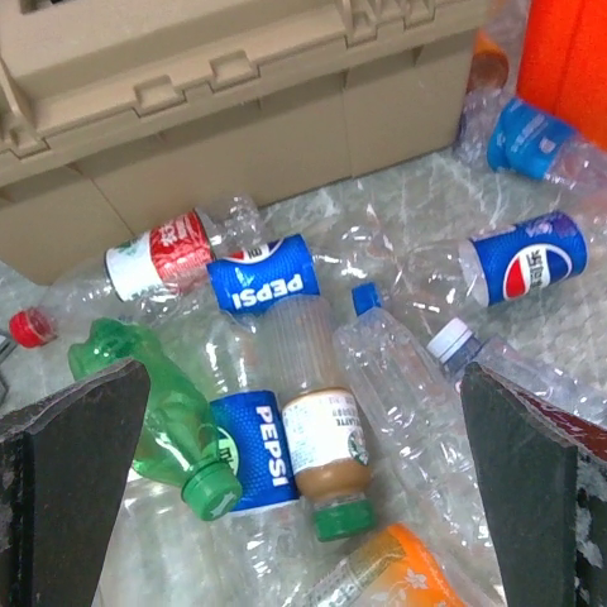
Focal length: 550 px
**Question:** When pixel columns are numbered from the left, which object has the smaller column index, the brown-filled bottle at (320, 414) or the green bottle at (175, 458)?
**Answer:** The green bottle.

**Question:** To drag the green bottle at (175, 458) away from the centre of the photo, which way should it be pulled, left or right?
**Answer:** Left.

